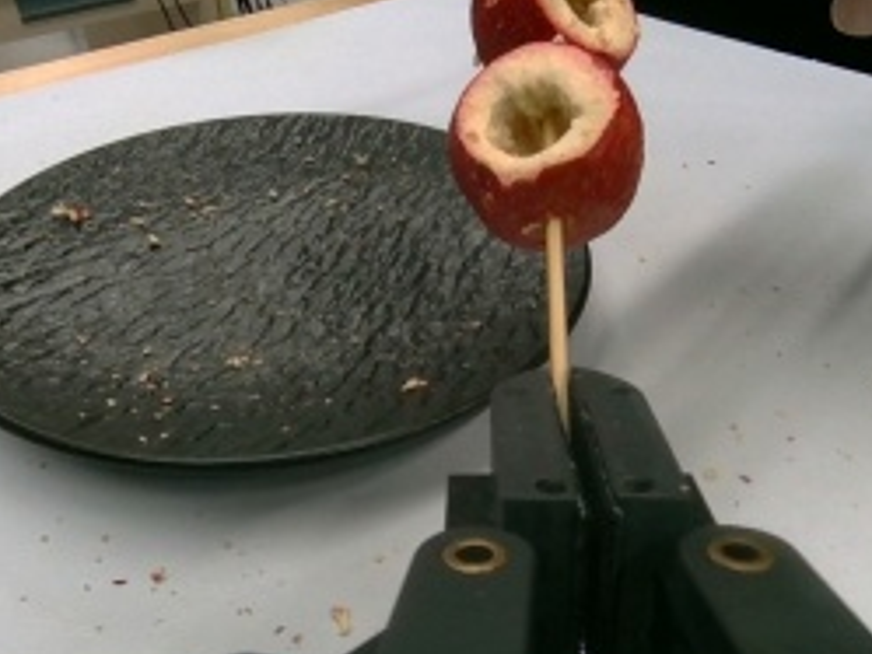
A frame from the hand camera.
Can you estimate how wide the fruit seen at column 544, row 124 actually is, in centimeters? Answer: Roughly 2.6 centimeters
